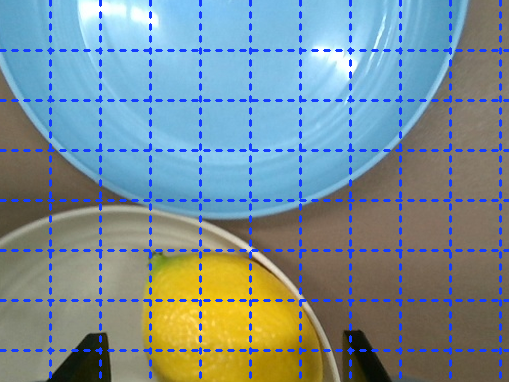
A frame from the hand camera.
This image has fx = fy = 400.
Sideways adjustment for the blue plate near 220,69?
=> 0.004 m to the left.
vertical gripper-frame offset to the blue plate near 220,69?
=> 0.114 m up.
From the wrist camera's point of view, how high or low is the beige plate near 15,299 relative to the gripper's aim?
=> 0.006 m up.
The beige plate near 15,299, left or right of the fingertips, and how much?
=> 0.103 m to the left.
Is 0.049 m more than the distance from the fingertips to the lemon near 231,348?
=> Yes.
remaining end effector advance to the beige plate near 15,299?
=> Roughly 0.027 m.
